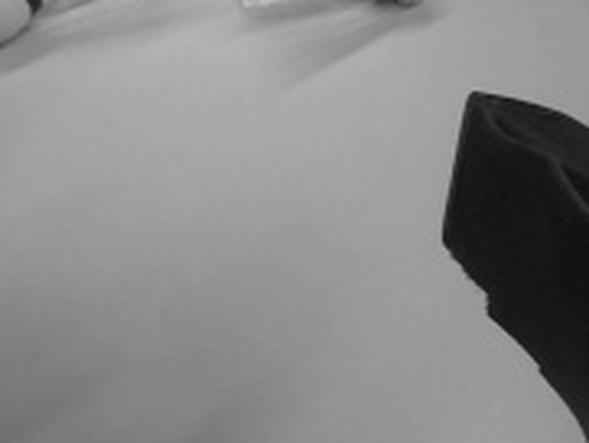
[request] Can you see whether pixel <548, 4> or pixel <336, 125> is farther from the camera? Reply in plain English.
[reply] Seen from the camera, of pixel <548, 4> and pixel <336, 125> the further one is pixel <548, 4>.
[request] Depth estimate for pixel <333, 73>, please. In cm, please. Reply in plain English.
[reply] Pixel <333, 73> has a depth from the camera of 26.5 centimeters.
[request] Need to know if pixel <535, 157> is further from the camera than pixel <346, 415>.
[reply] no
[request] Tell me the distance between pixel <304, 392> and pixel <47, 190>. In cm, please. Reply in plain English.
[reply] The estimated distance from pixel <47, 190> to pixel <304, 392> is 9.0 centimeters.
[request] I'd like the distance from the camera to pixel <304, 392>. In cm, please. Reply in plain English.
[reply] Measured from the camera, pixel <304, 392> is 18.6 centimeters away.
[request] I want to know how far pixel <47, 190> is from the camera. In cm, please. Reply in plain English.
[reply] The camera is separated from pixel <47, 190> by 19.5 centimeters.
